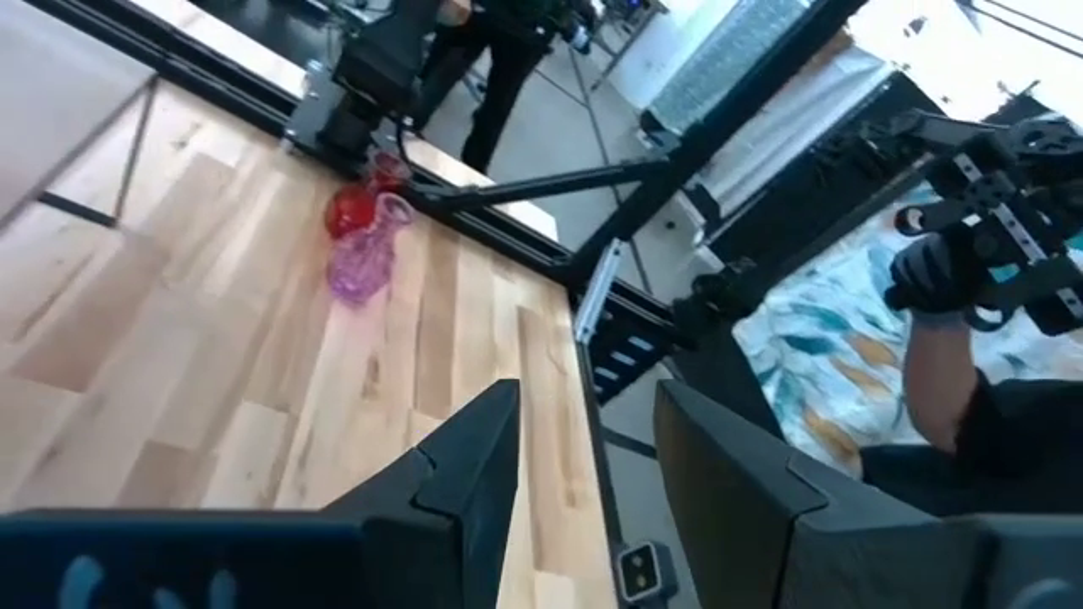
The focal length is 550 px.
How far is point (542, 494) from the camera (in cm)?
53.5
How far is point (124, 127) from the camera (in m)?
0.50
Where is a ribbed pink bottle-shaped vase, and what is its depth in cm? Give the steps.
Position in the image: (362, 256)
Endpoints: (341, 237), (394, 257)
Span in pixels = √((394 − 341)² + (257 − 237)²) = 57 px
Actual span ≈ 5.1 cm
Distance from the camera = focal length × actual span ÷ span in pixels = 550 × 5.1 ÷ 57 = 49.2 cm
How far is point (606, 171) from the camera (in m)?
0.70
